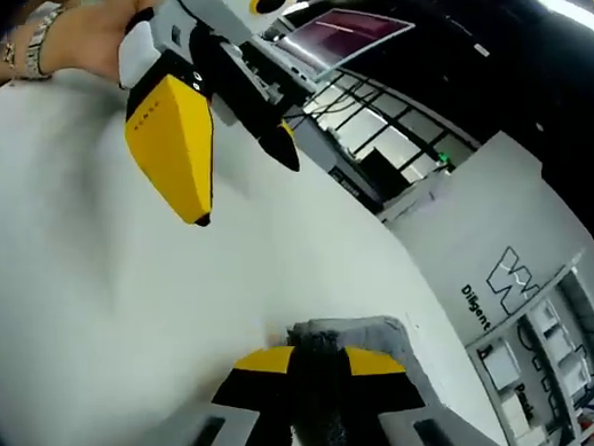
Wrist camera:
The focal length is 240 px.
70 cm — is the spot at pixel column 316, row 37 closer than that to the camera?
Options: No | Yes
Yes
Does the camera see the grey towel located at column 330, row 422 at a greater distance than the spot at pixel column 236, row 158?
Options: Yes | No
No
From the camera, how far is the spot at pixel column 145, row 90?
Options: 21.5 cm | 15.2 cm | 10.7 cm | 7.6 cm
7.6 cm
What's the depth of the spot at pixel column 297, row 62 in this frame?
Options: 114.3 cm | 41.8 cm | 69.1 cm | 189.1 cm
41.8 cm
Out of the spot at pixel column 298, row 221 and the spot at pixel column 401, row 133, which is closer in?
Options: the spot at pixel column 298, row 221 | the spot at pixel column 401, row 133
the spot at pixel column 298, row 221
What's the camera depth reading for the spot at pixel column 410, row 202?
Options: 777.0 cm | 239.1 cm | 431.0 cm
239.1 cm
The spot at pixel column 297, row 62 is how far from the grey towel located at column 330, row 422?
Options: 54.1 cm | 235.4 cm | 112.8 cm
54.1 cm
